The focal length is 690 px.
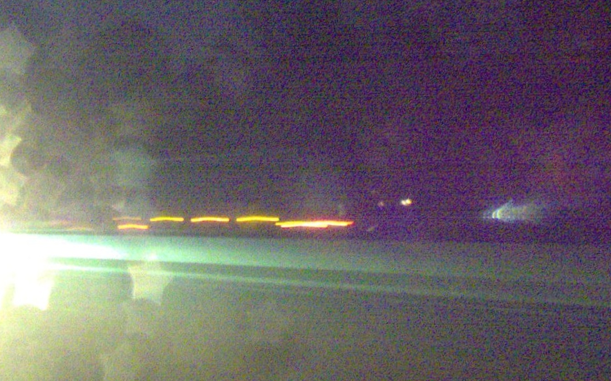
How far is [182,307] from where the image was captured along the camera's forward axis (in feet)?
35.5

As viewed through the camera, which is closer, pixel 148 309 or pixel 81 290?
pixel 148 309

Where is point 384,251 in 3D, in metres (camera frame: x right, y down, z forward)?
(1.40, 1.11, 13.26)

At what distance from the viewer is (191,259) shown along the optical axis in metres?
15.7

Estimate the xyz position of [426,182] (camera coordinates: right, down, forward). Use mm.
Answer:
(7161, -439, 44424)

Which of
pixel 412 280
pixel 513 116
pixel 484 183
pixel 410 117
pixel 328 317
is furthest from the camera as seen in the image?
pixel 410 117

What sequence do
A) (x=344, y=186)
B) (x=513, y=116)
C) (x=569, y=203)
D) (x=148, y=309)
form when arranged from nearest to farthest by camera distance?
(x=148, y=309) < (x=344, y=186) < (x=569, y=203) < (x=513, y=116)

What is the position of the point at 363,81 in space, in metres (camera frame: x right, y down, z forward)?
(4.76, -9.18, 61.83)

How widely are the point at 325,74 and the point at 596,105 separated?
2767 centimetres

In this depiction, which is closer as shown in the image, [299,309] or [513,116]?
[299,309]

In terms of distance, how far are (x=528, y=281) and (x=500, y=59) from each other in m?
47.6

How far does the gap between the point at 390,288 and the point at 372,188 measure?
1698 cm

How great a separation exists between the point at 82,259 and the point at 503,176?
29557mm

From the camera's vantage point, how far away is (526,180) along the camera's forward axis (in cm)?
4224

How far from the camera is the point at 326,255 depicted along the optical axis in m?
13.9

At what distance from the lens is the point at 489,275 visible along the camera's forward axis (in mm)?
12245

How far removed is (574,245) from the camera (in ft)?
38.4

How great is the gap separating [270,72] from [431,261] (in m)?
60.0

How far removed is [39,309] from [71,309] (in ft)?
1.76

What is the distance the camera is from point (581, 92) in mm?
46237

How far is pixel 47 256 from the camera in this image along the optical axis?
61.1 feet

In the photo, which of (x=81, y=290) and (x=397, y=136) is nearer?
(x=81, y=290)

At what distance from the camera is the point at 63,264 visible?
18070 mm
